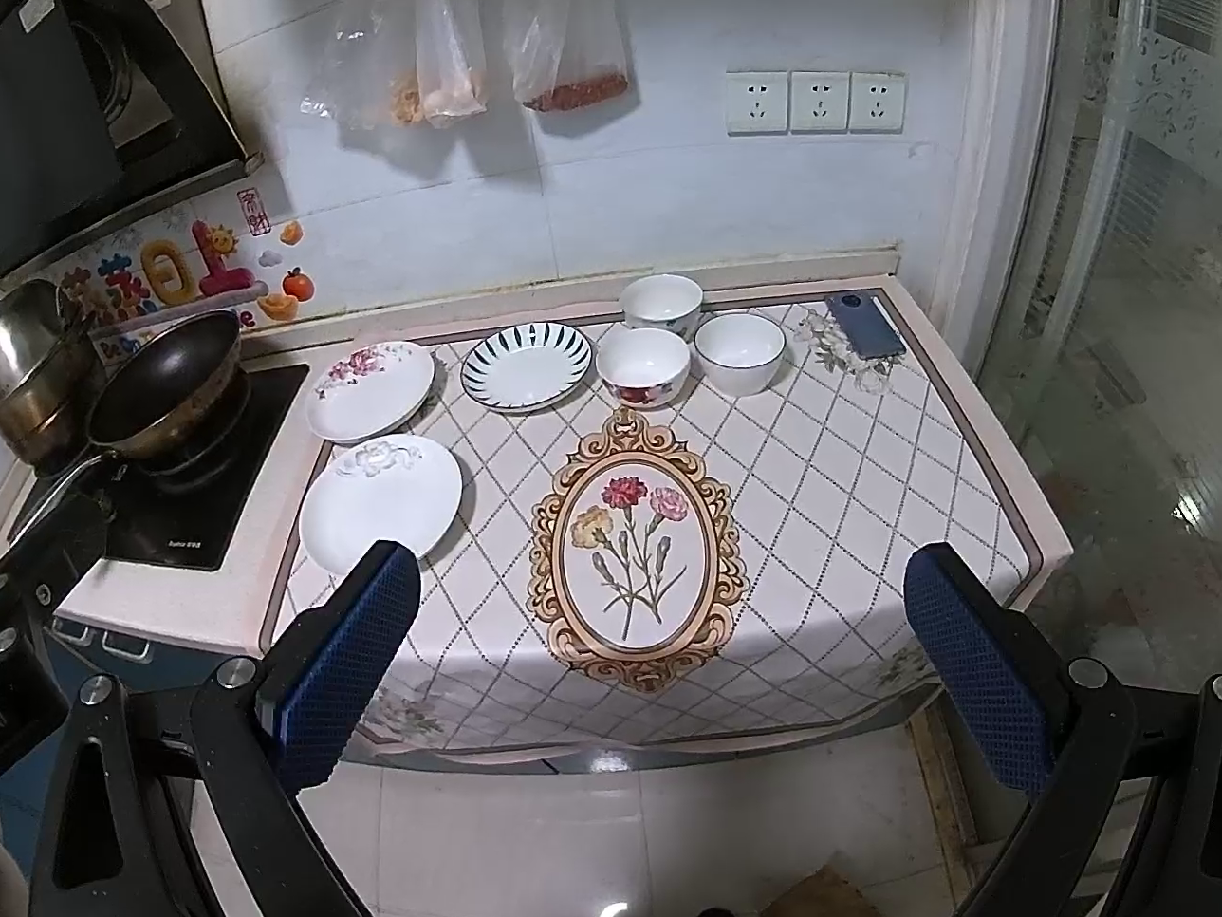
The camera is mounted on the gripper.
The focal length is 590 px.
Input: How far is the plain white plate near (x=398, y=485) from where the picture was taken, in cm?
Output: 65.6
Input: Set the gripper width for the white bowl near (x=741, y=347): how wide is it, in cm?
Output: 11.2
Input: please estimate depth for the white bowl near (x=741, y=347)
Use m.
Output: 0.763
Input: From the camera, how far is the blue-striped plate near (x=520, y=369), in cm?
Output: 80.2
